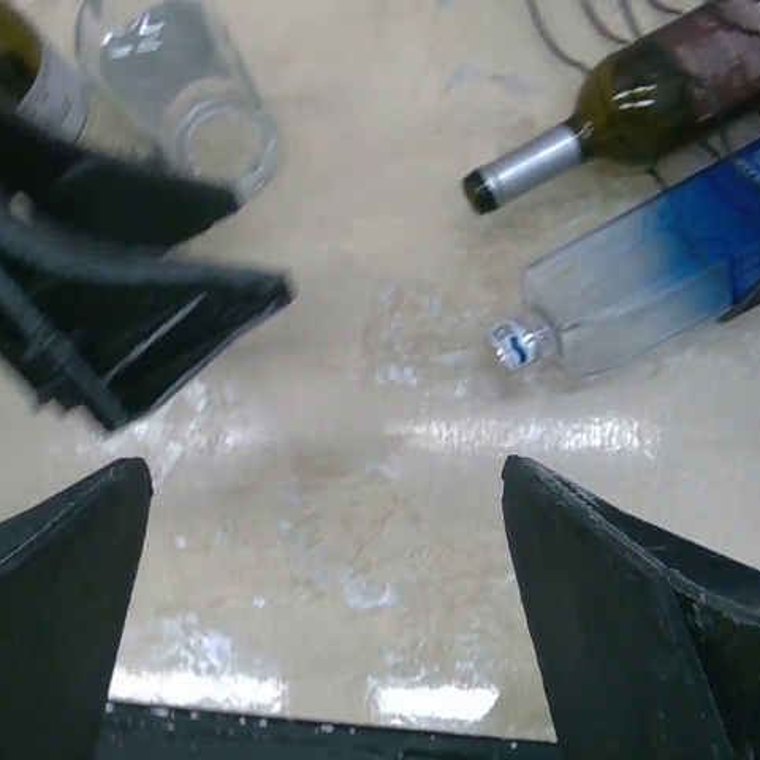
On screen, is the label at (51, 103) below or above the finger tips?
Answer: above
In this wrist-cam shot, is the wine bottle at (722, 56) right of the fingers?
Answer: yes
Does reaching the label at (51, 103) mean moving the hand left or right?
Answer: left
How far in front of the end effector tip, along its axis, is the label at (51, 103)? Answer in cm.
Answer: 29.5 centimetres
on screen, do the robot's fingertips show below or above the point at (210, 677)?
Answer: above
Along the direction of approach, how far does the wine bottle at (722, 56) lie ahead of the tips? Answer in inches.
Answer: 12.4 inches
